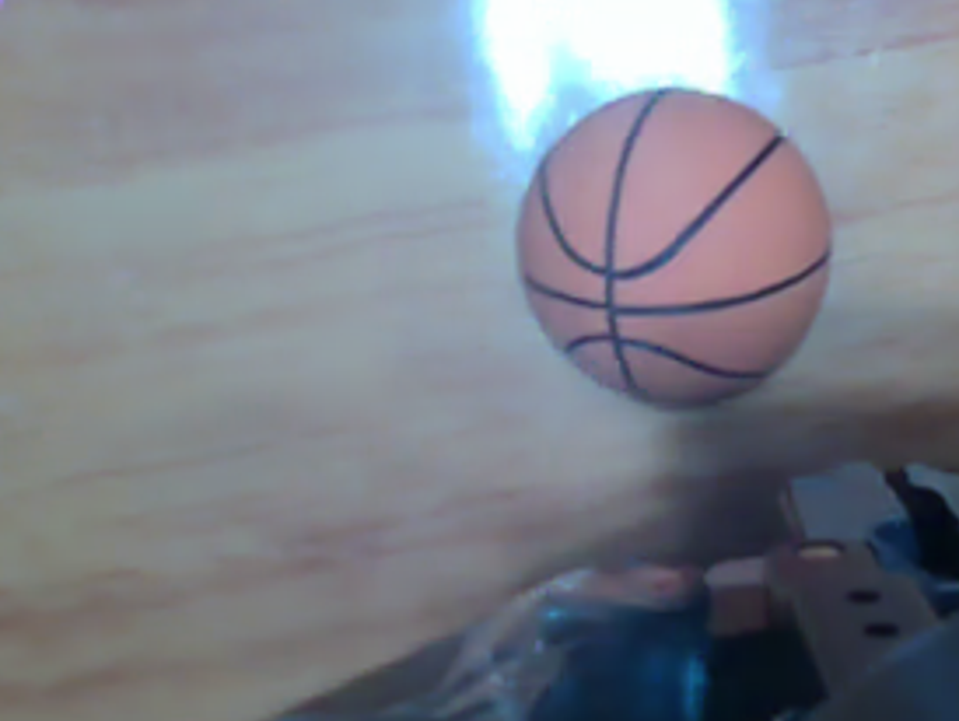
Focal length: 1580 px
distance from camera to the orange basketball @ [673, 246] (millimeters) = 277
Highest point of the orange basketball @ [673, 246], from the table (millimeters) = 58
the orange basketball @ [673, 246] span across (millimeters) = 57
